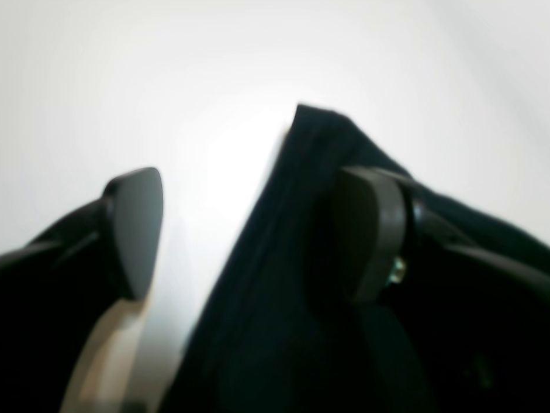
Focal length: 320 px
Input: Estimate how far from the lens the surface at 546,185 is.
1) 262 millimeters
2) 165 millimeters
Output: 2) 165 millimeters
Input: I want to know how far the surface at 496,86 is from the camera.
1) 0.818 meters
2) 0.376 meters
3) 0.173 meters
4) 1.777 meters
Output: 3) 0.173 meters
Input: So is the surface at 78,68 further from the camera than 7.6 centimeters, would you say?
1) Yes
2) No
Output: 1) Yes
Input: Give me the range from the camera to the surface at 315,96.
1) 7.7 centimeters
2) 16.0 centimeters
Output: 2) 16.0 centimeters
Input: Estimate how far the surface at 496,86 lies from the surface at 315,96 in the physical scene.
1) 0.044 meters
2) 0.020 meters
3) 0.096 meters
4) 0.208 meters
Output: 3) 0.096 meters
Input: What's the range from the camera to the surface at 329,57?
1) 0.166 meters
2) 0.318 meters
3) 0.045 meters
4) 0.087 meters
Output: 1) 0.166 meters
